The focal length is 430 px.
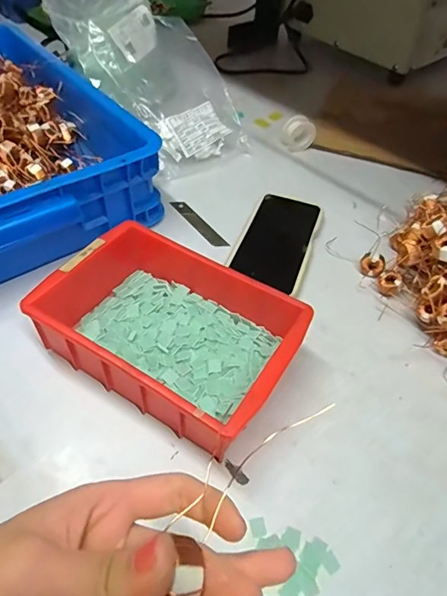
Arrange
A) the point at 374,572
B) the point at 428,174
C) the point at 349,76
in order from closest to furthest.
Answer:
the point at 374,572, the point at 428,174, the point at 349,76

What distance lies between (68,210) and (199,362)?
18.9 cm

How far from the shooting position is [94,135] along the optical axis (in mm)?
548

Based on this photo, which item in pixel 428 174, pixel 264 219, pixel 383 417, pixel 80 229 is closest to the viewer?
pixel 383 417

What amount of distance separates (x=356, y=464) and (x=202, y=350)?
0.153 m

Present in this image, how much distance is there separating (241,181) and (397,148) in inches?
9.67

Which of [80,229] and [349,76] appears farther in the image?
[349,76]

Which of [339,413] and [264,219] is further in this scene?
[264,219]

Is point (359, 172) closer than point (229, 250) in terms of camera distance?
No

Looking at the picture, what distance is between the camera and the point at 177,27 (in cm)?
60.4

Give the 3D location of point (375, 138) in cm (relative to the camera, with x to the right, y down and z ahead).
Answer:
(23.2, -24.4, 65.2)

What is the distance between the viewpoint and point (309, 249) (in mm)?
473

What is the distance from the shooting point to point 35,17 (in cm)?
86.1

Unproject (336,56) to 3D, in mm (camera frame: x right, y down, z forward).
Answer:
(224, -480, 846)

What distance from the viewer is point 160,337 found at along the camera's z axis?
377 millimetres

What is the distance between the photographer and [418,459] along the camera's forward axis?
0.331m

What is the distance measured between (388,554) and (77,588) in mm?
230

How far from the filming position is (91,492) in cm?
18.9

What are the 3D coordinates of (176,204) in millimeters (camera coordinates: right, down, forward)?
(-58, -115, 525)

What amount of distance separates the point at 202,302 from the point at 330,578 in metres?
0.236

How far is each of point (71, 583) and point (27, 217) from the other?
0.318m

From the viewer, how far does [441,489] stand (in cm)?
31.7

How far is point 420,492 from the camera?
1.035 feet
